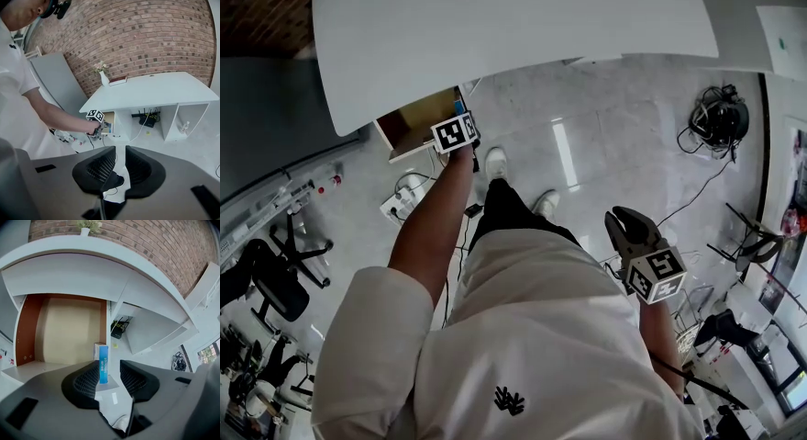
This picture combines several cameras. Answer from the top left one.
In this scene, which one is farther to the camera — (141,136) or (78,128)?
(141,136)

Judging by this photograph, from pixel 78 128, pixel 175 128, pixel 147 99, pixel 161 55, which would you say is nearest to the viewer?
pixel 78 128

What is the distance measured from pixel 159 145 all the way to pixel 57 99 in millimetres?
1604

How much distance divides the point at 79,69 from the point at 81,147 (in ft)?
5.025

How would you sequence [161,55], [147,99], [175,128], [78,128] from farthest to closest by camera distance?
1. [175,128]
2. [161,55]
3. [147,99]
4. [78,128]

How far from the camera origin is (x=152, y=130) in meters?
1.047

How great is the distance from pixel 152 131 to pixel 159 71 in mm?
961

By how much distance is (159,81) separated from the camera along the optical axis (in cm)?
61.1

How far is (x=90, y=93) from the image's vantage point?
1358 mm

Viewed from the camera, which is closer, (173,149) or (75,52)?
(173,149)

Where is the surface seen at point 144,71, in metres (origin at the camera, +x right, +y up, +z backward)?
(0.469, 0.544, -0.826)

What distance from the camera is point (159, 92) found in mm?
478

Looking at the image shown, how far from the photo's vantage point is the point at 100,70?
2.929 ft

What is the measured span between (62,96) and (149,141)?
1491 mm

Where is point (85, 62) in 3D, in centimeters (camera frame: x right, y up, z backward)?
(-39.8, 74.7, -96.7)

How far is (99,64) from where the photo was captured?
2.746 feet

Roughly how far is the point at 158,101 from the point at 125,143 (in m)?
0.915

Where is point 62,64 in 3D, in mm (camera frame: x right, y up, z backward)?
(-771, 706, -878)

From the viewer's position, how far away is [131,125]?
4.204 ft

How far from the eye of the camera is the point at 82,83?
1257mm

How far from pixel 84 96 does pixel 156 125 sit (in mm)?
1454

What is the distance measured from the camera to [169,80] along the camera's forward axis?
0.561m

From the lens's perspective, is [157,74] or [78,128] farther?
[157,74]
